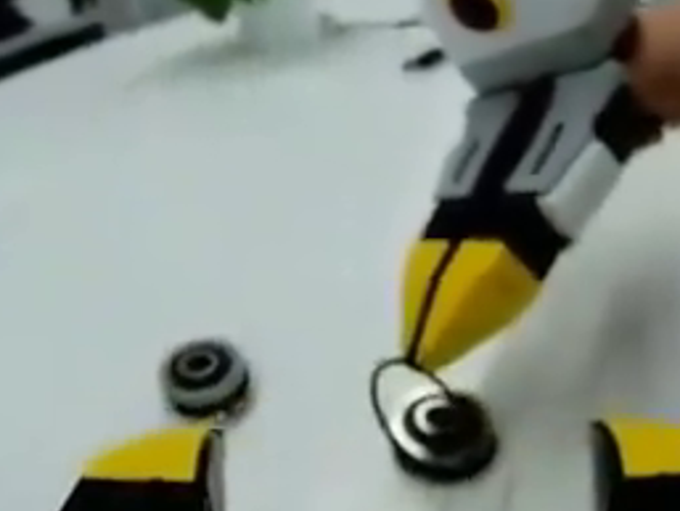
sensor-to-point 302,56 distance (cm): 82.0
sensor-to-point 631,448 distance (cm): 8.8
sensor-to-point 265,86 distance (cm): 70.4
sensor-to-point 223,99 distance (cm): 66.7
sensor-to-point 482,41 distance (cm): 20.9
sensor-to-point 186,109 distance (cm): 64.9
depth reading for point 292,395 (cm): 25.9
Euclidean point 186,109–point 265,86 (cm): 11.5
